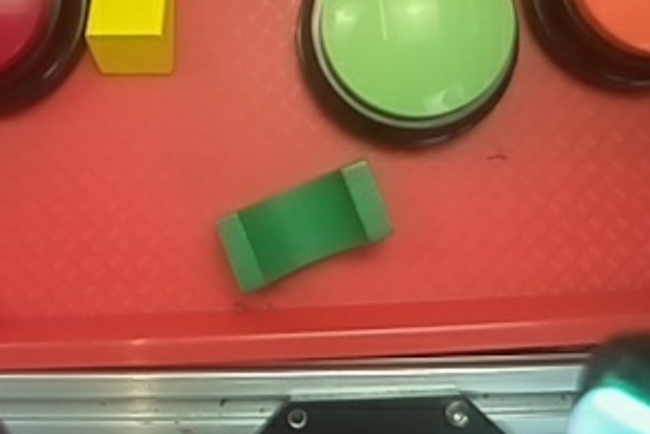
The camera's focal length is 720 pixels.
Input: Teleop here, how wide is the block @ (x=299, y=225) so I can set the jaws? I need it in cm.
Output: 3.1
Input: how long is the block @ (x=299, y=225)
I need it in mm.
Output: 60
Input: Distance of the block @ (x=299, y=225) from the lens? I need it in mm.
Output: 279
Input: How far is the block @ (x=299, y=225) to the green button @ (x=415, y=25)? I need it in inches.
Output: 3.4
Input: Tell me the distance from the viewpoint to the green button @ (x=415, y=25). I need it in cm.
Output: 26.3
